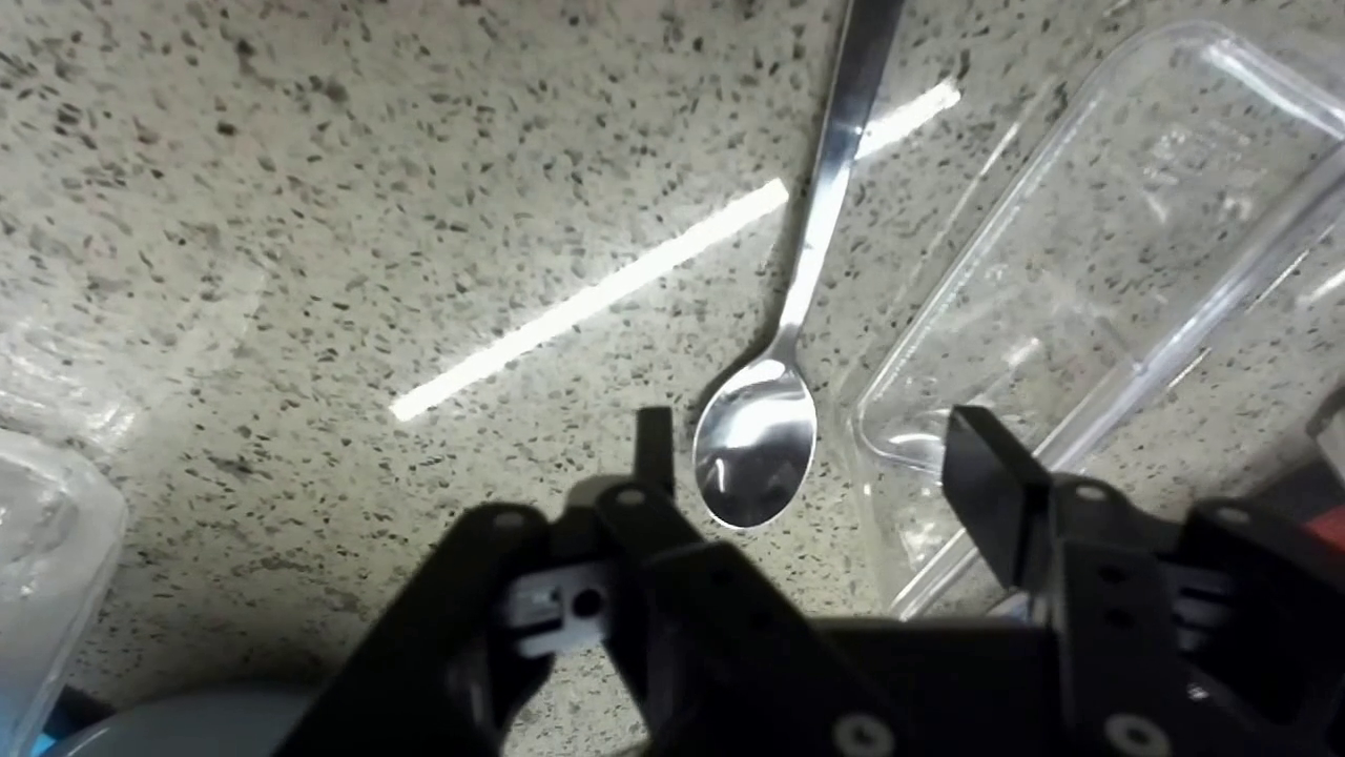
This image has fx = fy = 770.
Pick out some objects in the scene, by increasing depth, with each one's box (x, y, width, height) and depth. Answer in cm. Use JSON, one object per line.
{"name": "clear plastic container", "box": [0, 430, 127, 327], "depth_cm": 21.6}
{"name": "clear plastic container", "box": [846, 21, 499, 596], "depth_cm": 24.1}
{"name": "silver metal spoon", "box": [692, 0, 211, 528], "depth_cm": 25.4}

